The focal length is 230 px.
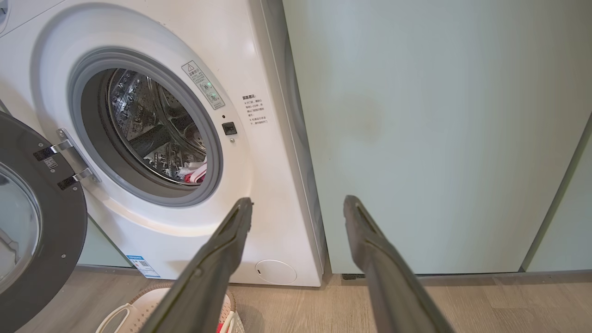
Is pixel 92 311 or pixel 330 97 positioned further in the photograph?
pixel 92 311

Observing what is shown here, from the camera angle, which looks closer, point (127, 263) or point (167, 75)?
point (167, 75)

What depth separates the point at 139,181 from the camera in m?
0.550

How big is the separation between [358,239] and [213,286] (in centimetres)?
4.8

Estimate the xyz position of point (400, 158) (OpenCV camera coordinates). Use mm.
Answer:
(175, -17, 373)

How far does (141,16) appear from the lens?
31.3 centimetres

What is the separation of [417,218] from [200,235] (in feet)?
1.624

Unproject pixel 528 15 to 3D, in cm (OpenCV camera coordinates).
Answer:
(28.1, -18.7, 24.8)

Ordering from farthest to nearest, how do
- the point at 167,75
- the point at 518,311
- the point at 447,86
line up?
1. the point at 518,311
2. the point at 167,75
3. the point at 447,86

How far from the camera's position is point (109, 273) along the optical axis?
0.830 meters

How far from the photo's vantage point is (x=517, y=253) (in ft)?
1.484

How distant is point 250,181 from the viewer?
0.440 m

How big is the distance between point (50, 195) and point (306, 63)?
59.2 cm

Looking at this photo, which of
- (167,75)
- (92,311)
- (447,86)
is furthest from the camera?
(92,311)

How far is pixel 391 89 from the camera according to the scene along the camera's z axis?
31.7cm

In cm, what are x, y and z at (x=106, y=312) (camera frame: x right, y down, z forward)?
(-62.1, 46.9, 69.7)

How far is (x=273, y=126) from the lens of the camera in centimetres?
36.9

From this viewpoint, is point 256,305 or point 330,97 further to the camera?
point 256,305

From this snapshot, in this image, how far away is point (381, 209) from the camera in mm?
436

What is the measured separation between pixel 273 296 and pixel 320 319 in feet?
0.480

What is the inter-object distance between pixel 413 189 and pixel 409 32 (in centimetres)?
25.4

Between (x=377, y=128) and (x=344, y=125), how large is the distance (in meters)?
0.051

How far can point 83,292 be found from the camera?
775 mm
